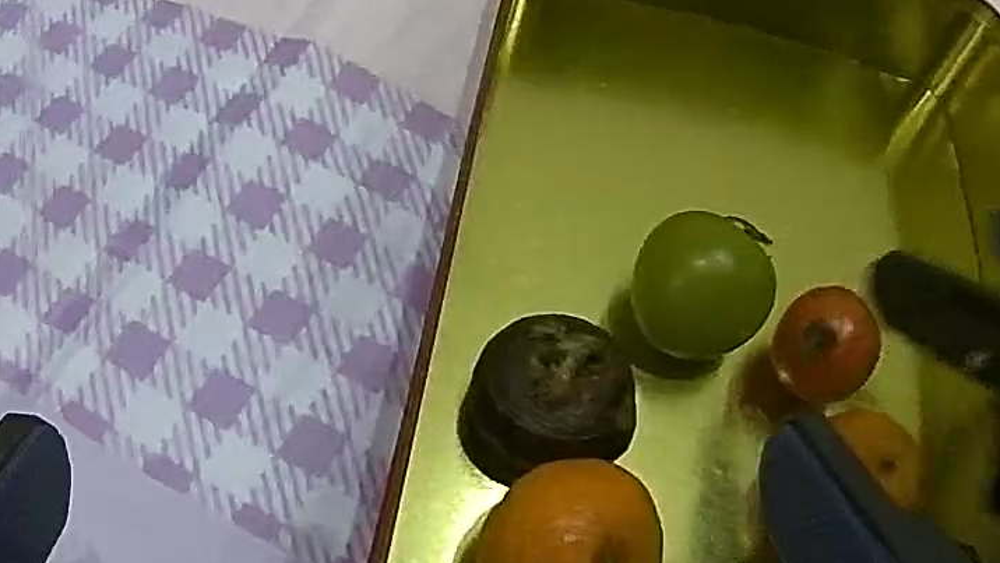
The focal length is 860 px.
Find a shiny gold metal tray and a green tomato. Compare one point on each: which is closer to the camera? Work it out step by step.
Shiny gold metal tray: pixel (680, 56), depth ≈ 28.3 cm
Green tomato: pixel (703, 284), depth ≈ 20.0 cm
Depths: 20.0 < 28.3
Answer: green tomato
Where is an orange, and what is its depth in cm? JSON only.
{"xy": [563, 560], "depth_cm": 15.3}
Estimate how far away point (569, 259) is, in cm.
23.4
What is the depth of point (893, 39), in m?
0.275
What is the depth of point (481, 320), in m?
0.222
